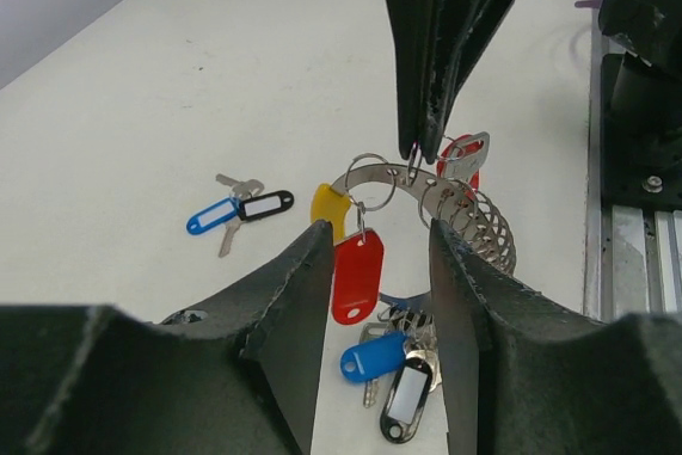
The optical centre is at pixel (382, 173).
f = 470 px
- camera frame (x right, y down, z forward): where is the black-tagged key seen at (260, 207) relative to the fingertip point, in m?
= [-0.103, 0.011, 0.245]
